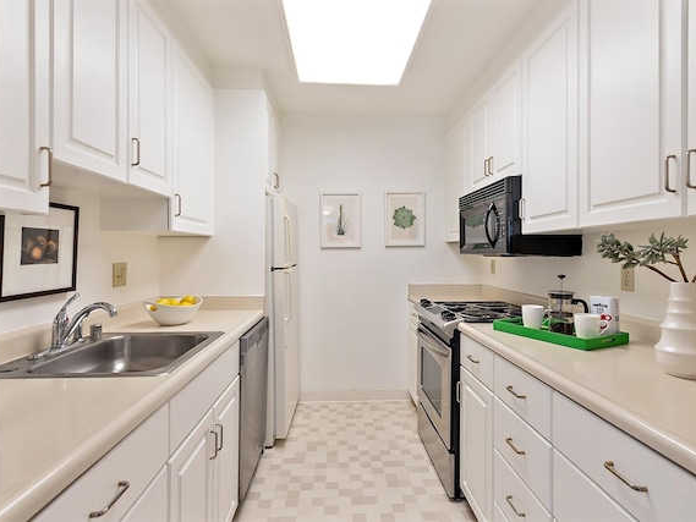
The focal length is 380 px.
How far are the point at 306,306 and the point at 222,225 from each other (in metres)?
1.11

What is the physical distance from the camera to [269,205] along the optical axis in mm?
2500

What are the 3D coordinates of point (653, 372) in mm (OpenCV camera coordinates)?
(896, 326, 1104)

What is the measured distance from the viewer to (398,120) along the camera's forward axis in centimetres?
330

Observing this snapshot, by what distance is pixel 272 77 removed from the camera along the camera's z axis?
261 cm

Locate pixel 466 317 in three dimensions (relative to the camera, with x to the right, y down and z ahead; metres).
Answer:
(0.64, 0.30, 2.06)

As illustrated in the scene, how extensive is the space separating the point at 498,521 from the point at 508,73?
2180 millimetres

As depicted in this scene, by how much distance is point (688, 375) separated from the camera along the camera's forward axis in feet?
3.36

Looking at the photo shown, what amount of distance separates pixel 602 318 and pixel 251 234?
1.94 meters

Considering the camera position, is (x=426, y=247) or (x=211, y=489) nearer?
(x=211, y=489)

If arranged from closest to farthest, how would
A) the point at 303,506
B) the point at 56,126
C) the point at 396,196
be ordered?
1. the point at 56,126
2. the point at 303,506
3. the point at 396,196

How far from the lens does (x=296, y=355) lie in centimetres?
306

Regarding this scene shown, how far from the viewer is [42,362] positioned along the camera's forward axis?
129 centimetres

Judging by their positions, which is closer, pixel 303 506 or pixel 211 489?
pixel 211 489

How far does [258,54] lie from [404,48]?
868 millimetres

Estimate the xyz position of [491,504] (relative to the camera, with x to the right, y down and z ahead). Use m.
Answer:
(0.59, 1.00, 1.56)

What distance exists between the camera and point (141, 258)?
2262 mm

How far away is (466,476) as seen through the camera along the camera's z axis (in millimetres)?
1847

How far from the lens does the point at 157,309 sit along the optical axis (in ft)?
6.28

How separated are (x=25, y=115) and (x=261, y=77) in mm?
1737

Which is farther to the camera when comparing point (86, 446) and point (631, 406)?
point (631, 406)

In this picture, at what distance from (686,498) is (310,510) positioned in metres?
1.65

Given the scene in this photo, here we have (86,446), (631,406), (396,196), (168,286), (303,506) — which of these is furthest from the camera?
(396,196)
